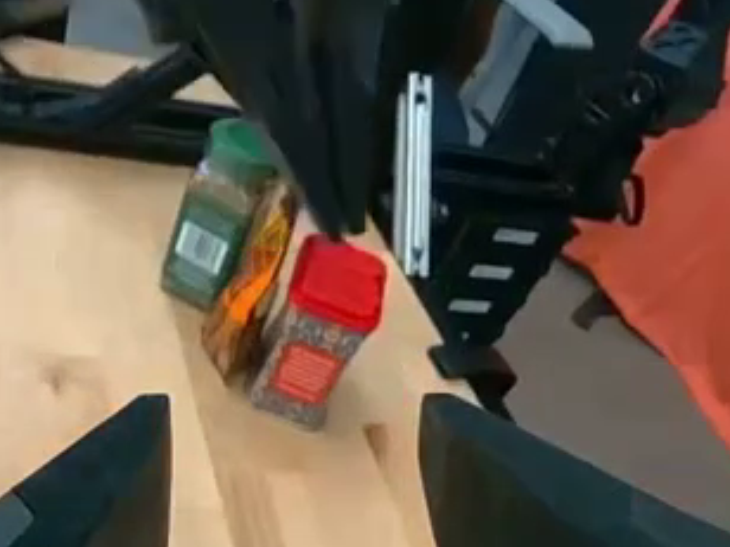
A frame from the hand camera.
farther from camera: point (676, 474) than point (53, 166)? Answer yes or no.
Yes
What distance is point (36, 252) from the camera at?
43.5 cm
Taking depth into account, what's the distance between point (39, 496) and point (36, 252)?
40.4 cm
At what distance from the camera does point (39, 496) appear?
6.8 cm
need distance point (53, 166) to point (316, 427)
26.4 cm
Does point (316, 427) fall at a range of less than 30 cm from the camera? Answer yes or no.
No
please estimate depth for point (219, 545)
33.4 cm
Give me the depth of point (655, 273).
232.8 cm
